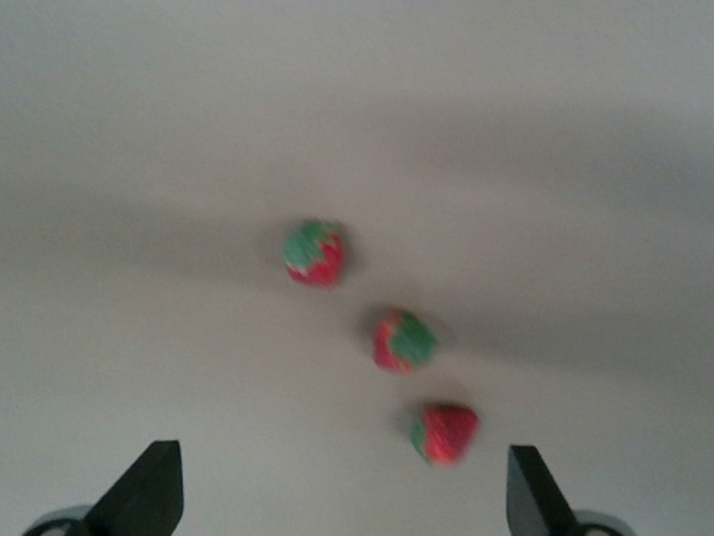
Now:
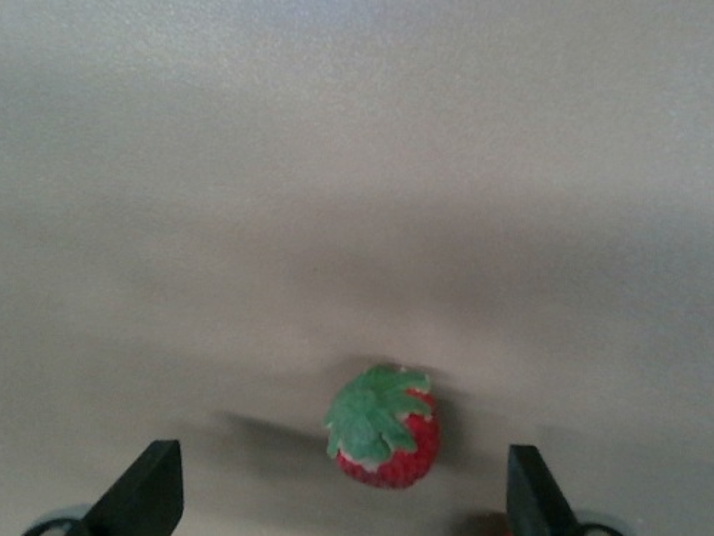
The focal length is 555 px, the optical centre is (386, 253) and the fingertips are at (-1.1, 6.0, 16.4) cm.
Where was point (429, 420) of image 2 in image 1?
[334, 248]
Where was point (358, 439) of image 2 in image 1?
[295, 257]
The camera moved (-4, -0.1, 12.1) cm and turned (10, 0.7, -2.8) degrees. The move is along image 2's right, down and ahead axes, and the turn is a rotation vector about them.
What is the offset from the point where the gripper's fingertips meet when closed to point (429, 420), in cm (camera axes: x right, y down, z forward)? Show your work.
Match in image 1: (334, 248)
Lens distortion: small
With the camera's turn undone = (334, 248) rotated by (-10, -0.7, 2.8) degrees = (324, 343)
Disparity in x = 324 − 429 = -105 px
Pixels from centre = 324 − 386 = -62 px
Depth = (focal length × move right − pixels from centre × move ahead) ÷ disparity = (555 × (-4) − (-62) × 12.1) ÷ (-105) = (-2220 − (-750.2)) ÷ (-105) = -1469.8 ÷ (-105) = 14.0 cm
Right of the camera = (x − centre x) × depth ÷ focal length = (429 − 386) × 14.0 ÷ 555 = 1.1 cm
Down from the camera = (y − centre y) × depth ÷ focal length = (420 − 253) × 14.0 ÷ 555 = 4.2 cm
Offset = (right, down, depth) − fingertips = (1.1, 4.2, 14.0) − (-1.1, 6.0, 16.4) = (2.2, -1.8, -2.4) cm
Between the fingers? no
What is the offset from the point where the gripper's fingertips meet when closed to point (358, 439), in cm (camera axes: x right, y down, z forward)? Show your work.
Match in image 1: (295, 257)
Lens distortion: small
With the camera's turn undone = (295, 257) rotated by (-10, -0.7, 2.8) degrees = (284, 350)
Disparity in y = 350 − 439 = -89 px
Pixels from centre = 350 − 253 = 97 px
Depth = (focal length × move down − pixels from centre × move ahead) ÷ disparity = (555 × (-0.1) − 97 × 12.1) ÷ (-89) = (-55.5 − 1173.7) ÷ (-89) = -1229.2 ÷ (-89) = 13.8 cm
Right of the camera = (x − centre x) × depth ÷ focal length = (358 − 386) × 13.8 ÷ 555 = -0.7 cm
Down from the camera = (y − centre y) × depth ÷ focal length = (439 − 253) × 13.8 ÷ 555 = 4.6 cm
Offset = (right, down, depth) − fingertips = (-0.7, 4.6, 13.8) − (-1.1, 6.0, 16.4) = (0.4, -1.4, -2.6) cm
Between the fingers? maybe
